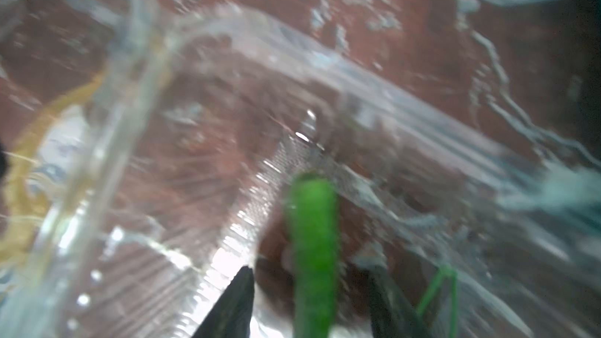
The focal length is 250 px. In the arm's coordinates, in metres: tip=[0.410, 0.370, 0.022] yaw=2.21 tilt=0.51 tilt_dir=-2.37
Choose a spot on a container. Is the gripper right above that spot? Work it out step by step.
Container: at (235, 107)
Going straight down, the gripper lands at: (310, 277)
Error right in the image ≈ -0.032 m
Error up in the image ≈ 0.062 m
Image right, in the arm's axes = (cos(yaw), sin(yaw)) = (cos(2.21), sin(2.21)) = (-0.597, 0.803)
Image up, in the arm's axes = (-sin(yaw), cos(yaw)) = (-0.803, -0.597)
Move = error right · image right + error up · image up = -0.032 · (-0.597, 0.803) + 0.062 · (-0.803, -0.597) = (-0.031, -0.063) m
Goal = tip + move = (0.410, 0.370) + (-0.031, -0.063) = (0.379, 0.307) m
Distance to move = √((-0.031)² + (-0.063)²) = 0.070 m
Lined up (within 0.02 m)? 0.070 ≥ 0.02, so no
